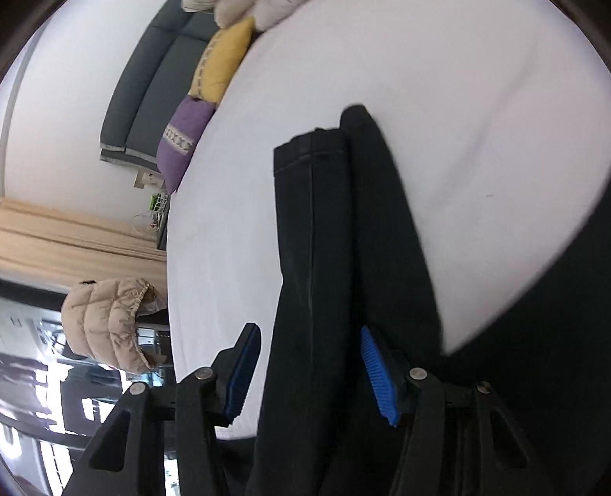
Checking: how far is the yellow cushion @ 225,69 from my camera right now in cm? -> roughly 72.8 cm
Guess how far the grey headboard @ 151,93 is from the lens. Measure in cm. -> roughly 114.1 cm
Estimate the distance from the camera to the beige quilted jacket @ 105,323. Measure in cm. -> roughly 90.6 cm
